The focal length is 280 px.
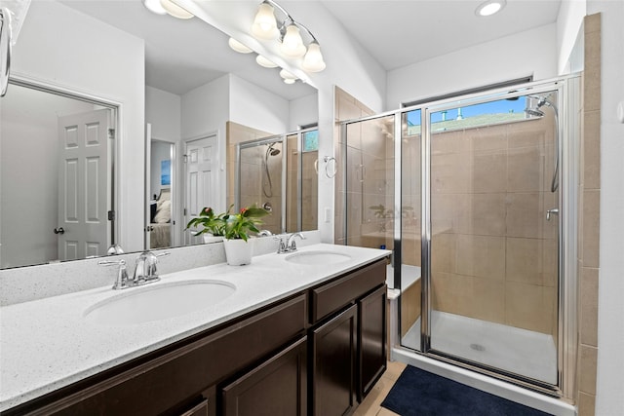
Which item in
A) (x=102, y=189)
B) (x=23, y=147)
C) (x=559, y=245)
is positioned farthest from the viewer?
(x=559, y=245)

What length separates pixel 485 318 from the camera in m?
2.20

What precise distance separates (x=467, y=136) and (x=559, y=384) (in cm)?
167

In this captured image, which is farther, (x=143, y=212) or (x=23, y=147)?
(x=143, y=212)

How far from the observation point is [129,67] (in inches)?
42.6

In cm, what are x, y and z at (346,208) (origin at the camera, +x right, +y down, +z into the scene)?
(29, 1, 238)

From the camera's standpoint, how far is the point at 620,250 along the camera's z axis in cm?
119

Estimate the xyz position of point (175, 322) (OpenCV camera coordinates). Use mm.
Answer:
(-337, 285, 694)

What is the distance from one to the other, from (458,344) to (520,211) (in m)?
1.05

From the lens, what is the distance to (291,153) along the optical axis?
6.36ft

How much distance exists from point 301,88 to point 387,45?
1244 mm

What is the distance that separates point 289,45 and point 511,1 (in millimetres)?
1712

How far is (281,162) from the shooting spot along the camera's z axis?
185 cm

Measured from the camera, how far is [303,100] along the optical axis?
1.97m

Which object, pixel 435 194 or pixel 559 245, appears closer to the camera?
pixel 559 245

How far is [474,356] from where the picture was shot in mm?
1924

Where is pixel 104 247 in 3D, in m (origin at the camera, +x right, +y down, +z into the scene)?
(-0.76, 0.15, 1.03)

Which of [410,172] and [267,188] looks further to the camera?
[410,172]

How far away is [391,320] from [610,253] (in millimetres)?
1262

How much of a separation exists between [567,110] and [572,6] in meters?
0.68

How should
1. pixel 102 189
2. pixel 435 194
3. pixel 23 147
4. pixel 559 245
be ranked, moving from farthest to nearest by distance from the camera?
1. pixel 435 194
2. pixel 559 245
3. pixel 102 189
4. pixel 23 147

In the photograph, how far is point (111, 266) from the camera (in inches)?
39.9

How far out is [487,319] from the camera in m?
2.19
